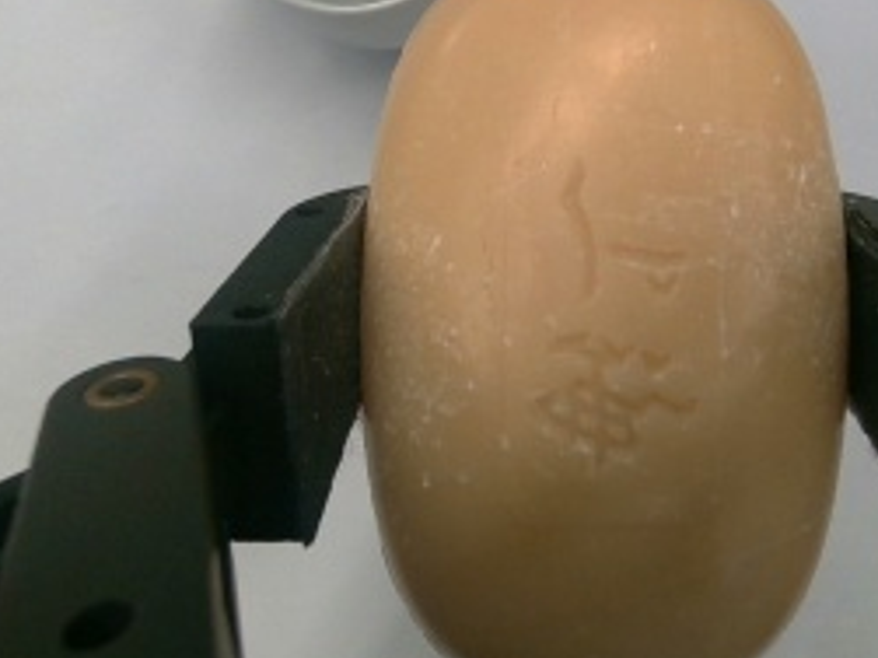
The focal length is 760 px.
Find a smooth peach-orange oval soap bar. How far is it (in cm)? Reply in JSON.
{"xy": [606, 288], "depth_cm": 7.6}
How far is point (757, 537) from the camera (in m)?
0.08
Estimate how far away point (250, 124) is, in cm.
21.8
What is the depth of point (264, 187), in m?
0.21
